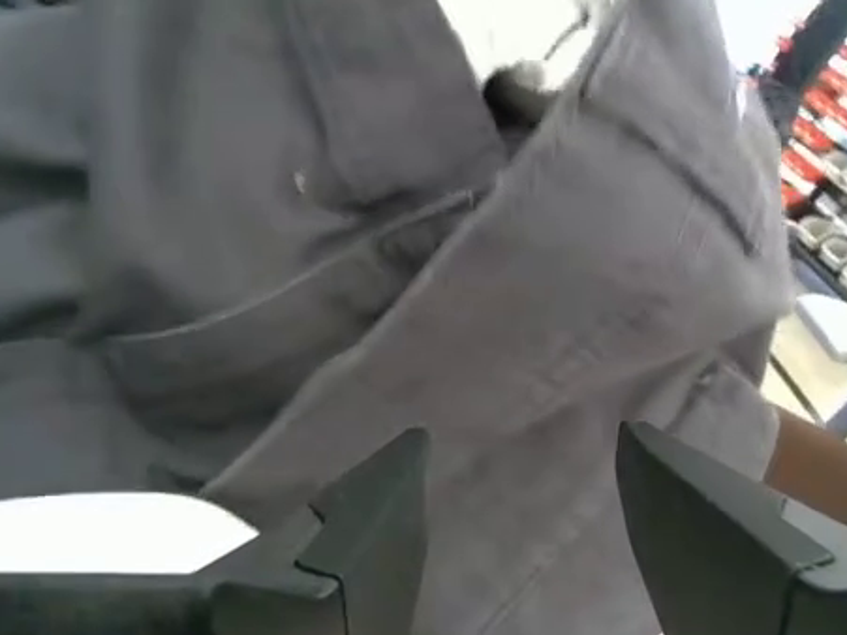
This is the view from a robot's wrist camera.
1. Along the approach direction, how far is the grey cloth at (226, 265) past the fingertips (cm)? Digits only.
7.7
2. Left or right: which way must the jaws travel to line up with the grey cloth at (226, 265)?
left
